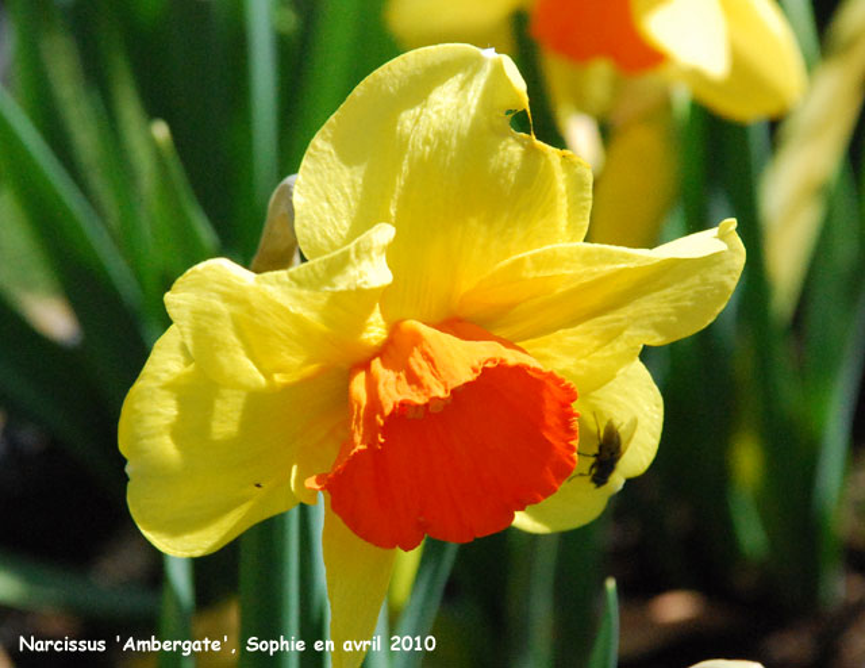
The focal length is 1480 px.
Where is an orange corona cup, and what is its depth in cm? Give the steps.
Pixel: (450, 437)
Edge pixels: (331, 499), (564, 380)
Apparent span = √((564 - 331)² + (499 - 380)²) = 262 px
Real span ≈ 3.7 cm
Distance = focal length · real span / apparent span = 1480 · 3.7 / 262 = 20.9 cm
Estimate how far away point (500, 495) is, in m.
0.21
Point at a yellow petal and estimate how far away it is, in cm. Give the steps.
Pixel: (438, 177)
Edge pixels: (298, 180), (589, 175)
Apparent span = √((589 - 298)² + (180 - 175)²) = 291 px
Real span ≈ 4.1 cm
Distance = focal length · real span / apparent span = 1480 · 4.1 / 291 = 20.9 cm
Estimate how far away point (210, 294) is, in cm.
19.8
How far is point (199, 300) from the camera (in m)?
0.20
